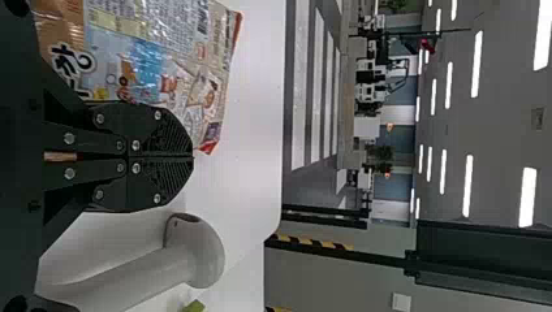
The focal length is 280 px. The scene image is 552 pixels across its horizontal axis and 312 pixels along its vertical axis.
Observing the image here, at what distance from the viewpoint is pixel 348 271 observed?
2243 millimetres

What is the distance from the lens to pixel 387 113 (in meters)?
15.135

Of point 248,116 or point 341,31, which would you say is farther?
point 341,31

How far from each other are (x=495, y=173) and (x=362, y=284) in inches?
142.62

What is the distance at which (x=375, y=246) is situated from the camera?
2.388m

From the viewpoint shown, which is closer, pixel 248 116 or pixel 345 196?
pixel 248 116

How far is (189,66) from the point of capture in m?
0.243

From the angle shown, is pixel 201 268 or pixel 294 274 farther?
pixel 294 274

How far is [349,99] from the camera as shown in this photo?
23.785ft

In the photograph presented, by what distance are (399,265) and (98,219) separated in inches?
56.25

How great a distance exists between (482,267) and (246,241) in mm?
1350

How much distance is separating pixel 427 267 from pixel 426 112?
11.615 metres

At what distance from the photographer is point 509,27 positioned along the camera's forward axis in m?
4.229

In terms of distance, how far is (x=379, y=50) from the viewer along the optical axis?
9.382 metres

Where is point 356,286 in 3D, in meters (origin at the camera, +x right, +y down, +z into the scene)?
(0.593, 1.037, 2.207)

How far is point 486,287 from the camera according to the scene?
1373 mm

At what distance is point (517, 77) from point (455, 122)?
3.355 m

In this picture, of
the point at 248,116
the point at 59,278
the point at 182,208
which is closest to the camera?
the point at 59,278

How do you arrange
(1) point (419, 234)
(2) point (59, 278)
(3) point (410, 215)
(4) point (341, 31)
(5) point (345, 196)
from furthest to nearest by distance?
(3) point (410, 215)
(5) point (345, 196)
(4) point (341, 31)
(1) point (419, 234)
(2) point (59, 278)

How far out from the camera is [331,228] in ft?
8.179

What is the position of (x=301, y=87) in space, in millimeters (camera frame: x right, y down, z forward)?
(258, -830, 3496)

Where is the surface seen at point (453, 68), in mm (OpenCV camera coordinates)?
(4564, -2287, 7393)

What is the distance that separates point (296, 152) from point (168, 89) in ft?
10.553
